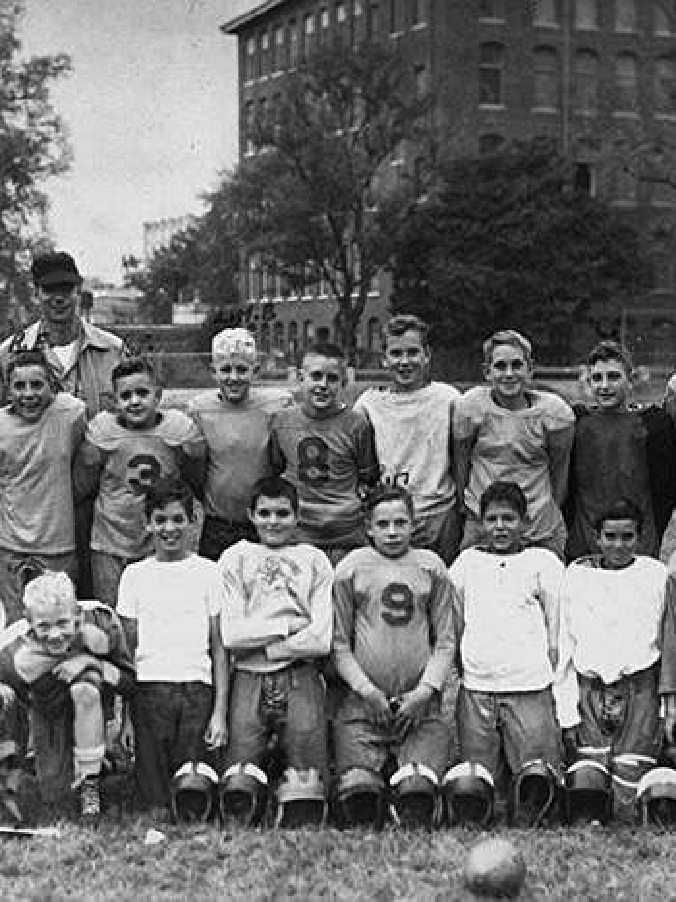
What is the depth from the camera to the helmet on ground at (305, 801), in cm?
633.6
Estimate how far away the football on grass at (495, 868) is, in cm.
550.0
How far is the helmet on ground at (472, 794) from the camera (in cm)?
632.4
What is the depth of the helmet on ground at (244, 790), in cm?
637.1
